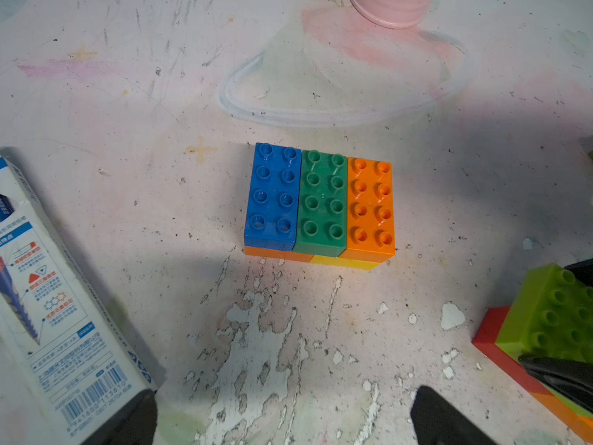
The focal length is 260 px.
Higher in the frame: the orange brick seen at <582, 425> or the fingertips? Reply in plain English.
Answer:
The fingertips are higher in the frame.
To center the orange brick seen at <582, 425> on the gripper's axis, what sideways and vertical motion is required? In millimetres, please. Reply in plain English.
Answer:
The in-plane displacement from the gripper axis to the orange brick seen at <582, 425> amounts to 201 millimetres right and 94 millimetres down.
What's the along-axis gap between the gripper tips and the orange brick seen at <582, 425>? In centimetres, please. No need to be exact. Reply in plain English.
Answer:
The along-axis distance from the fingertips to the orange brick seen at <582, 425> works out to 4 centimetres.
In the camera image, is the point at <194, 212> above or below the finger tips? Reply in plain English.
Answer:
The point at <194, 212> appears above the finger tips in the camera image.
